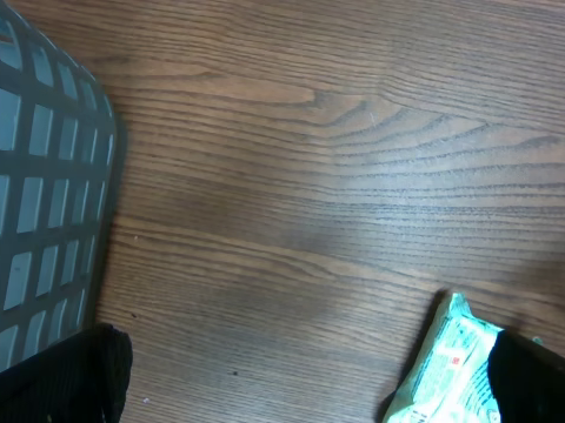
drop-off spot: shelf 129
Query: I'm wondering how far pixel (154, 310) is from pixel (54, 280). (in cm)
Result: 10.0 centimetres
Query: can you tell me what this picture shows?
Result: a wooden surface seen from above, with a grey plastic basket on the left, a shiny teal packet at the lower right and black gripper fingers in the bottom corners.
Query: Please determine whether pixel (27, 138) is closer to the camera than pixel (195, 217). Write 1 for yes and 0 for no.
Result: 1
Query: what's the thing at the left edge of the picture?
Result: a grey plastic basket
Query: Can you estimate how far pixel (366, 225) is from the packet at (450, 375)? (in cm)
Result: 12.2 centimetres
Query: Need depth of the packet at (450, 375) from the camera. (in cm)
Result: 26.1 centimetres
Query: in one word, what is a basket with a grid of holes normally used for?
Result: storage
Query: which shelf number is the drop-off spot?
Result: shelf 129
